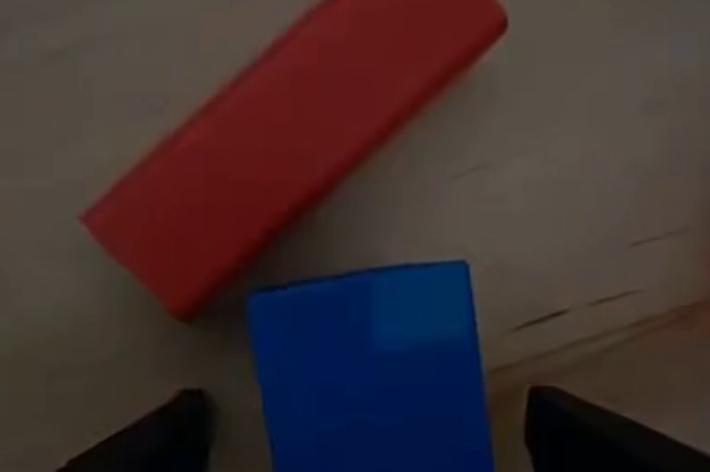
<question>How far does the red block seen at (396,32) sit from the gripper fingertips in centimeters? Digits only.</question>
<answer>6.6</answer>
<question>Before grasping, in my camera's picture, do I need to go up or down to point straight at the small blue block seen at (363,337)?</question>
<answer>up</answer>
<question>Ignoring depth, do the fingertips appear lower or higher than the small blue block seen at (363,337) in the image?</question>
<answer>lower</answer>
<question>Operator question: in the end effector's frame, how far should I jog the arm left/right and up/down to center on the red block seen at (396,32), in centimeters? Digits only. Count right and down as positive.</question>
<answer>0.2, -6.5</answer>
